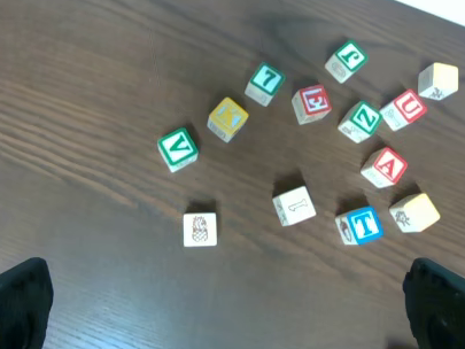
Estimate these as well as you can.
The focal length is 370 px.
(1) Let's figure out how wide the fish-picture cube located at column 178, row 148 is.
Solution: About 32 millimeters
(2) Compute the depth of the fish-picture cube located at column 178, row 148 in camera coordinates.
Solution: About 365 millimeters
